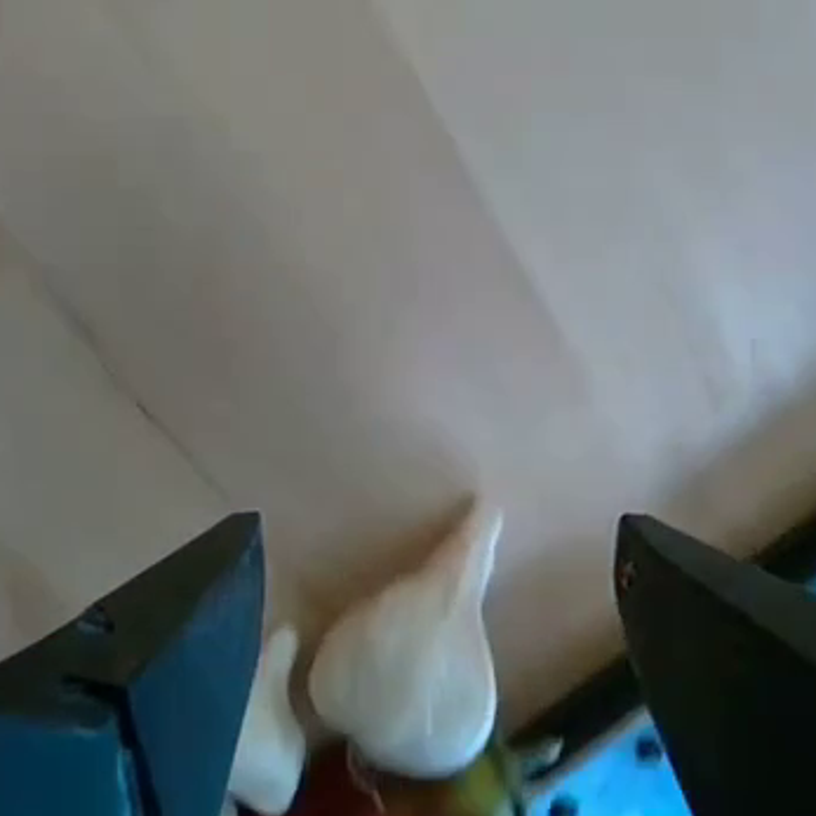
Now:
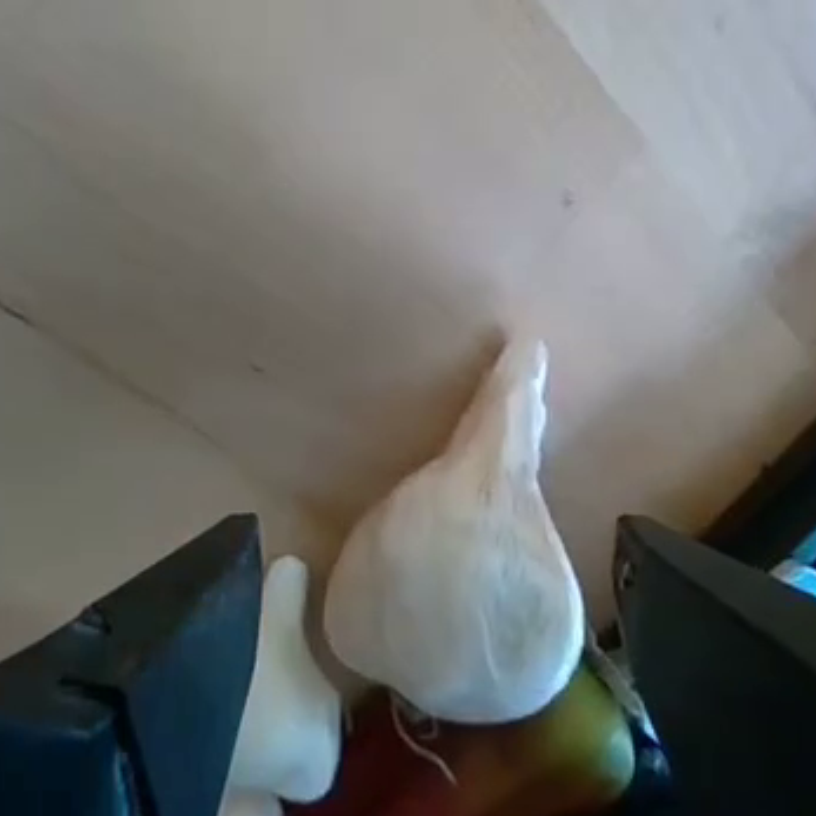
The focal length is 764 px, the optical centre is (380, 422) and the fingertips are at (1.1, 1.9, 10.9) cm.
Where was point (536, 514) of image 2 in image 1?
[477, 630]
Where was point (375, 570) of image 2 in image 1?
[354, 647]
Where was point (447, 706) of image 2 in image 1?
[389, 754]
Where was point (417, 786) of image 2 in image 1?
out of view
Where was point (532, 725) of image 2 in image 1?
[444, 789]
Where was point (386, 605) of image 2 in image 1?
[360, 673]
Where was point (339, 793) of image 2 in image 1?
out of view
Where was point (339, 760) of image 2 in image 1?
[297, 789]
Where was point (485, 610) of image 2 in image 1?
[431, 691]
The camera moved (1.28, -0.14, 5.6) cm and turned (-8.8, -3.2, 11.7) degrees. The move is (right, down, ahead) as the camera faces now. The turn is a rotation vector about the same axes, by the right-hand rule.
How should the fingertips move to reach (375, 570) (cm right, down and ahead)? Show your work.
In image 1: (354, 647)
Lens distortion: small
Corrected for the turn = (354, 647) rotated by (8.8, 3.2, -11.7) degrees = (430, 521)
Parallax in x = 430 − 375 = 55 px
Pixels from centre = 430 − 380 = 50 px
Depth = (focal length × move right − pixels from centre × move ahead) / parallax = (764 × 1.28 − 50 × 5.6) / 55 = (977.92 − 280) / 55 = 697.92 / 55 = 12.7 cm
Right of the camera = (x − centre x) × depth / focal length = (375 − 380) × 12.7 / 764 = -0.1 cm
Down from the camera = (y − centre y) × depth / focal length = (570 − 422) × 12.7 / 764 = 2.5 cm
Offset = (right, down, depth) − fingertips = (-0.1, 2.5, 12.7) − (1.1, 1.9, 10.9) = (-1.2, 0.6, 1.8) cm
Between the fingers? maybe
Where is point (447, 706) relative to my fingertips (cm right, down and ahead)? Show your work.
In image 1: (389, 754)
Lens distortion: small
Corrected for the turn = (389, 754) rotated by (8.8, 3.2, -11.7) degrees = (482, 612)
Parallax in y = 612 − 706 = -94 px
Pixels from centre = 612 − 422 = 190 px
Depth = (focal length × move down − pixels from centre × move ahead) / parallax = (764 × (-0.14) − 190 × 5.6) / (-94) = (-106.96 − 1064) / (-94) = -1170.96 / (-94) = 12.5 cm
Right of the camera = (x − centre x) × depth / focal length = (447 − 380) × 12.5 / 764 = 1.1 cm
Down from the camera = (y − centre y) × depth / focal length = (706 − 422) × 12.5 / 764 = 4.6 cm
Offset = (right, down, depth) − fingertips = (1.1, 4.6, 12.5) − (1.1, 1.9, 10.9) = (0.0, 2.7, 1.6) cm
Between the fingers? no
